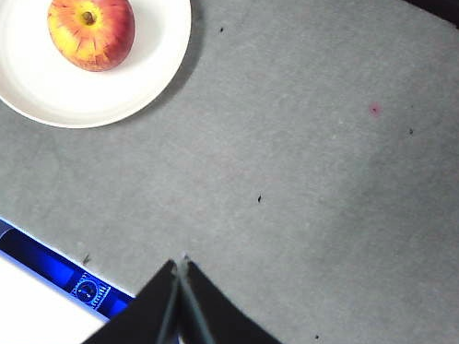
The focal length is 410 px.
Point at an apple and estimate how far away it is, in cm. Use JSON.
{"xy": [91, 26], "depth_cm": 33.6}
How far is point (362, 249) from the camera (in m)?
0.358
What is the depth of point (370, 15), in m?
0.391
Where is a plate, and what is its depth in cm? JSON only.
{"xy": [20, 63], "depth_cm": 39.1}
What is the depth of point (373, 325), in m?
0.349
